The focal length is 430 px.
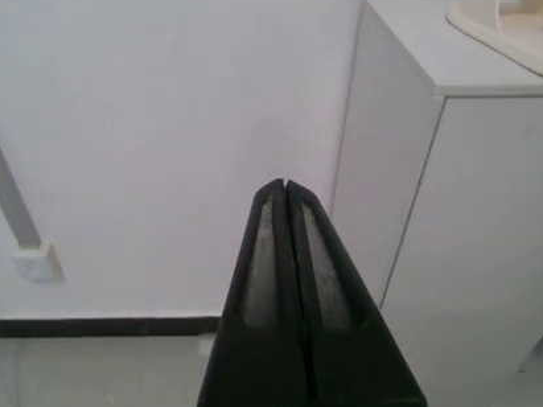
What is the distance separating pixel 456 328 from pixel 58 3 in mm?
649

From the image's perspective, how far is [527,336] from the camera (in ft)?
1.954

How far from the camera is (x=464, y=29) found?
0.431 meters

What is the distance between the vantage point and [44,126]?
0.636m

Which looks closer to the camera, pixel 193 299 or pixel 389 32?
pixel 389 32

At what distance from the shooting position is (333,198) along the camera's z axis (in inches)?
28.94

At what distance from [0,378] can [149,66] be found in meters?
0.781

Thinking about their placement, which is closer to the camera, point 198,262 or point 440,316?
point 440,316

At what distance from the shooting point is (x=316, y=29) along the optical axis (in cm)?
57.4

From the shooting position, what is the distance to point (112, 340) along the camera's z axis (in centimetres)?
98.0

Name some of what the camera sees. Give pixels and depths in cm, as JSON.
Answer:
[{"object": "cabinet", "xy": [408, 209], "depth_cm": 41.6}]

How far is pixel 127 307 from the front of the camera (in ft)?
3.042

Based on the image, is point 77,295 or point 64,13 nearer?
point 64,13

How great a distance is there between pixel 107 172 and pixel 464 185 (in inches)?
21.04

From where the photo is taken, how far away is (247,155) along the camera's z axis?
2.264ft

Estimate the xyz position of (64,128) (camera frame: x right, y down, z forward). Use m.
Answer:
(-0.314, -0.113, 0.641)

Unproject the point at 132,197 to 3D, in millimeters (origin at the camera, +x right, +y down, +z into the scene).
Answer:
(-239, -10, 733)

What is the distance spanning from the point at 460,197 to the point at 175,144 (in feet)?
1.399
